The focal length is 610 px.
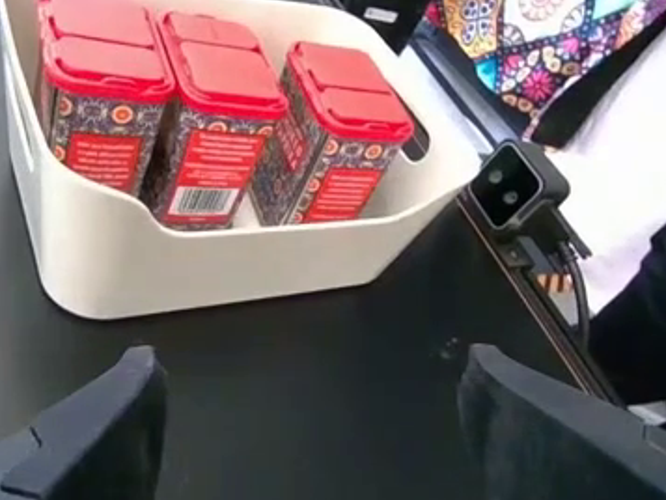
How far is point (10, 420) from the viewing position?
205 millimetres

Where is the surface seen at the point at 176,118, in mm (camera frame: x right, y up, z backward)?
(-66, 55, -248)

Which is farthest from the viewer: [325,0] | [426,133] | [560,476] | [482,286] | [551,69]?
[551,69]

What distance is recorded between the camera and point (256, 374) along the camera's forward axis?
0.27 meters

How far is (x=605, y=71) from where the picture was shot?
84.56 inches

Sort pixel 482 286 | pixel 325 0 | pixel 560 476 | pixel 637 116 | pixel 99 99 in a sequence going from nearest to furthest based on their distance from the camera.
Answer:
pixel 560 476, pixel 99 99, pixel 482 286, pixel 325 0, pixel 637 116

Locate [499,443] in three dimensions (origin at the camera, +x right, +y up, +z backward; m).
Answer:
(0.025, -0.029, -0.093)

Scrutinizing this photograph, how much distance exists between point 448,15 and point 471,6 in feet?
0.43

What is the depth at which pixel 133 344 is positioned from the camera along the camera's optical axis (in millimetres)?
248

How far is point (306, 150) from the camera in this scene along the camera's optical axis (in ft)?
0.95

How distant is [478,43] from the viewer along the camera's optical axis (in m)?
2.56

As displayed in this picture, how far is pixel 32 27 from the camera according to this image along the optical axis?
0.832 feet

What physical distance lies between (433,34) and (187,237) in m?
2.78

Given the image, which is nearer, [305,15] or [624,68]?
[305,15]

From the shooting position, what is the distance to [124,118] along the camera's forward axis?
23.0 centimetres

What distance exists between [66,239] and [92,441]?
16.3cm

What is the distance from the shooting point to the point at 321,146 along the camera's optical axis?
27.5cm

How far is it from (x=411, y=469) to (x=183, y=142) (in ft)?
0.57

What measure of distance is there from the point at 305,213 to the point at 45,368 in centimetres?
14.2

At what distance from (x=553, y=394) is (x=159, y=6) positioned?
270 mm

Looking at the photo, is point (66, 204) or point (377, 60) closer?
point (66, 204)

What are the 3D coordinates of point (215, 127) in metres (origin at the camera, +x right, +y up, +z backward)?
(-0.050, 0.051, -0.249)

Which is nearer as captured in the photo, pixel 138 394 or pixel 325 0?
pixel 138 394
